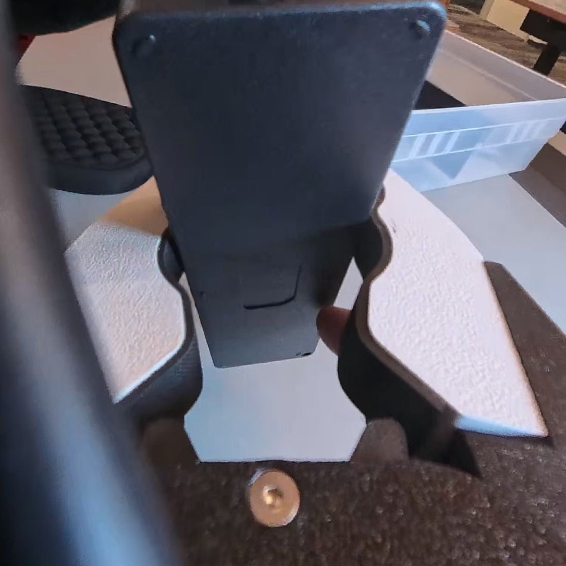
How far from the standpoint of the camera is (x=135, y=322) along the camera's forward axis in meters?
0.079

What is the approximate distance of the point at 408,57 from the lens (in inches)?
2.32

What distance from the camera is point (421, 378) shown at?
72 millimetres

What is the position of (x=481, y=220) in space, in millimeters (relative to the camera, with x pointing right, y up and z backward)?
(195, 66, -408)

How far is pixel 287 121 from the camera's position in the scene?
6.7 centimetres

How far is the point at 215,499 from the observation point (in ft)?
0.181

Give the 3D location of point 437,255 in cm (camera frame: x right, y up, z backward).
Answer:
(3.4, 0.8, -9.3)

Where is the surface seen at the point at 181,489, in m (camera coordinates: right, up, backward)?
(-0.012, -0.023, -0.056)

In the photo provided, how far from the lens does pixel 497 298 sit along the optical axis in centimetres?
8.4

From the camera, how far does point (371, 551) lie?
0.052 m

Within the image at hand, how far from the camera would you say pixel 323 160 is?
0.253ft

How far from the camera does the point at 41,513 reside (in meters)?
0.039
